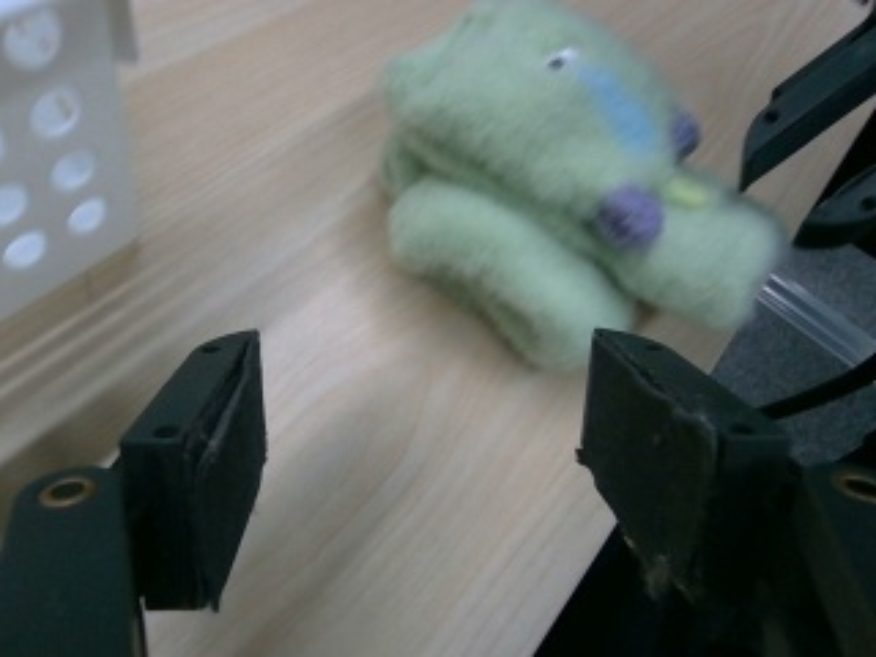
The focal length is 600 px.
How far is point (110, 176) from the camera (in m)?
0.130
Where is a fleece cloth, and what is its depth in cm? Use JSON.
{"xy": [559, 223], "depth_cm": 14.5}
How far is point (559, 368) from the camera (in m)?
0.152
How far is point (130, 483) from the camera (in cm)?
6.6
